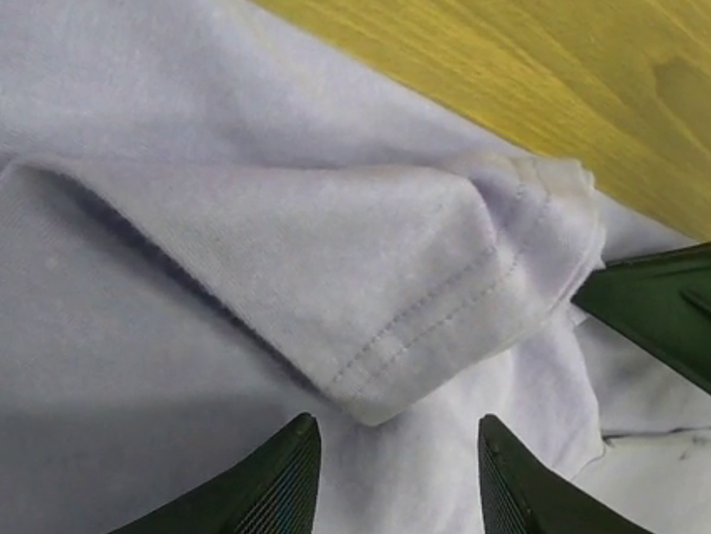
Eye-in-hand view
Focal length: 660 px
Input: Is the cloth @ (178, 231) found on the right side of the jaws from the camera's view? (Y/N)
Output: N
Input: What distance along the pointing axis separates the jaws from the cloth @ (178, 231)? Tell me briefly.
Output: Approximately 0.6 cm.
